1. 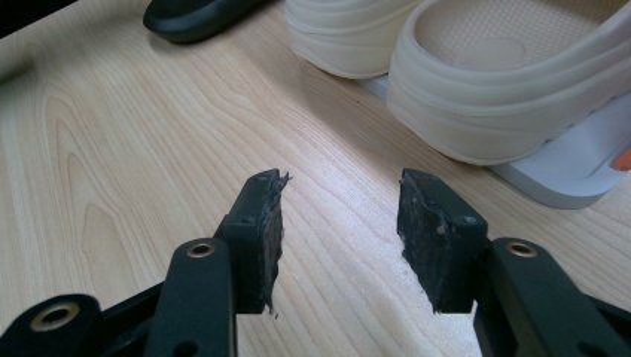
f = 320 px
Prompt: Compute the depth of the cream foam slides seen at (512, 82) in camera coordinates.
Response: 126 millimetres, roughly.

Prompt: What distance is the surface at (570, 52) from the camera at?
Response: 126 millimetres from the camera.

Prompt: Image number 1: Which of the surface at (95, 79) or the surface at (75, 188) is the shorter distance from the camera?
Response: The surface at (75, 188) is the nearer one.

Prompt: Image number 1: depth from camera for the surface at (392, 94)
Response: Approximately 166 millimetres.

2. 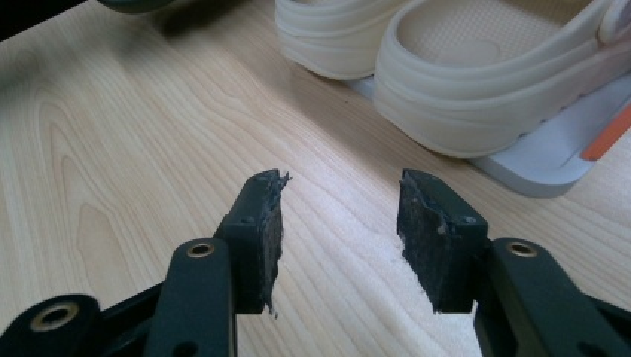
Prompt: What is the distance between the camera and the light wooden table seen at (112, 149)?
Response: Estimated at 243 millimetres.

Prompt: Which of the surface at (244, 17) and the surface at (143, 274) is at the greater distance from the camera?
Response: The surface at (244, 17) is the farther one.

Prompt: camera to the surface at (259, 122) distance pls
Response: The camera is 233 millimetres from the surface at (259, 122).

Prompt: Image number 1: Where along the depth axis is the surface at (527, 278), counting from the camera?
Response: Estimated at 60 millimetres.

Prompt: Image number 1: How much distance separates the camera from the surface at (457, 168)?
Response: 181 millimetres from the camera.

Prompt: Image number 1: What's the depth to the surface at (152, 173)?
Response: I'd estimate 219 millimetres.

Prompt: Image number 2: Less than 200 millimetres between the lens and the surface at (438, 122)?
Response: Yes

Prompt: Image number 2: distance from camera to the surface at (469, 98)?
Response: It's about 143 millimetres away.

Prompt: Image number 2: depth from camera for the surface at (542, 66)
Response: Looks like 140 millimetres.

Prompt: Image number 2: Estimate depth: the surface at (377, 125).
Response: 215 millimetres or so.

